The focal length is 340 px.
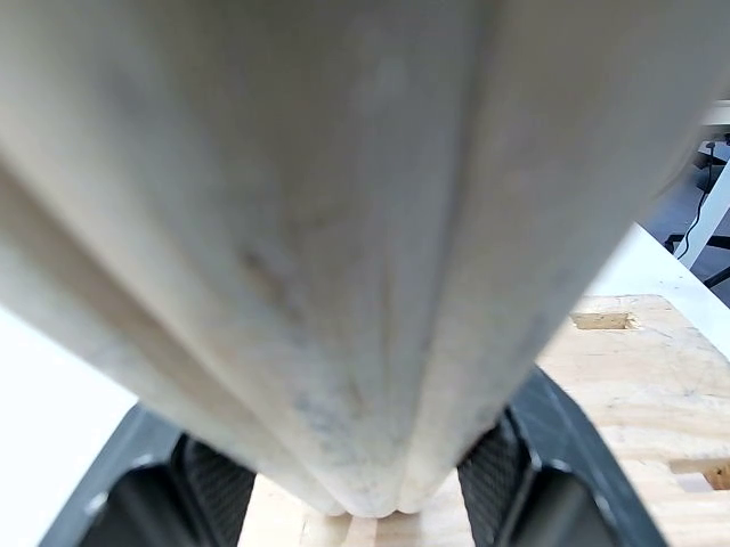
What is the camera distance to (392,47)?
0.089ft

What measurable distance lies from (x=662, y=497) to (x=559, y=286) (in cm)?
10.5

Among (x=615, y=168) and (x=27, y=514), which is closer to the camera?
(x=615, y=168)

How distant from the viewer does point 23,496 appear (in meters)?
0.140

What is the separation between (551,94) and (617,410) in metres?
0.131

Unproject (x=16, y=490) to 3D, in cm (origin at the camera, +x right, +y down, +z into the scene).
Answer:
(-14.7, 8.4, 14.1)

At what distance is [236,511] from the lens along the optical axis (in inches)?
2.73

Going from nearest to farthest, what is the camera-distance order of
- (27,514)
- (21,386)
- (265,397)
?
(265,397) → (27,514) → (21,386)

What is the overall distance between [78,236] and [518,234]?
46 millimetres

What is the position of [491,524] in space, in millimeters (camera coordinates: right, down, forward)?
(23, 43, 64)

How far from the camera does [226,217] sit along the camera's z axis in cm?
3.5

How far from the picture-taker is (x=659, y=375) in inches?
5.17

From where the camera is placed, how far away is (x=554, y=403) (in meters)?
0.061

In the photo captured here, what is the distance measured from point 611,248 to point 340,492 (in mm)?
68

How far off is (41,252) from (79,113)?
16 millimetres

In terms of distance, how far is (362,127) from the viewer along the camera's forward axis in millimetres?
30

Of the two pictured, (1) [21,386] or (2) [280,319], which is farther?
(1) [21,386]

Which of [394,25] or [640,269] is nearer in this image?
[394,25]

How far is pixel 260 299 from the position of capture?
41 millimetres

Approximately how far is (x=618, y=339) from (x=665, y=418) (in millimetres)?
37

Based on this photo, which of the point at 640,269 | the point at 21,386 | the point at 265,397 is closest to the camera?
the point at 265,397

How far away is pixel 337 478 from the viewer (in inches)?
2.66

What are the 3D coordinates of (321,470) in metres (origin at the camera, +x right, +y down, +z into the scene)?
(-0.008, 0.034, 0.066)
